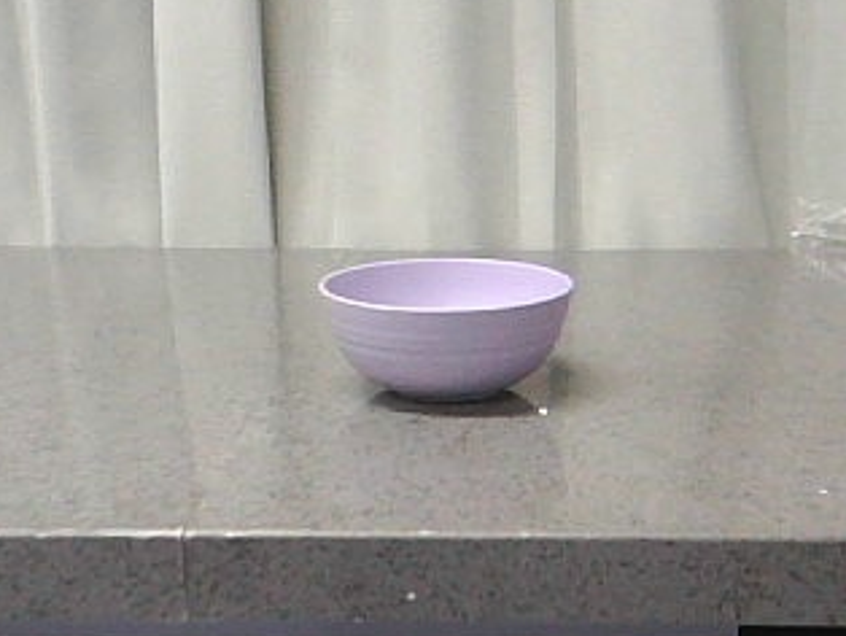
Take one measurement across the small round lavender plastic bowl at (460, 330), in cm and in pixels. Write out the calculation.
Actual size ≈ 11.4 cm
Opposite edges: (335, 330), (559, 330)
Apparent size = 559 − 335 = 224 px
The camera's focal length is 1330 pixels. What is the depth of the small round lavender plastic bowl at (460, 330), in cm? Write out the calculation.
Depth = focal length × actual size / apparent size = 1330 × 11.4 / 224 = 67.7 cm
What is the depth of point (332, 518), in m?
0.55
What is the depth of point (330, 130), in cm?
111.9
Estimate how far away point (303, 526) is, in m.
0.54
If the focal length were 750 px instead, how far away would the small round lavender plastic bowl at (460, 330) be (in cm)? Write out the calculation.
Depth = focal length × actual size / apparent size = 750 × 11.4 / 224 = 38.2 cm
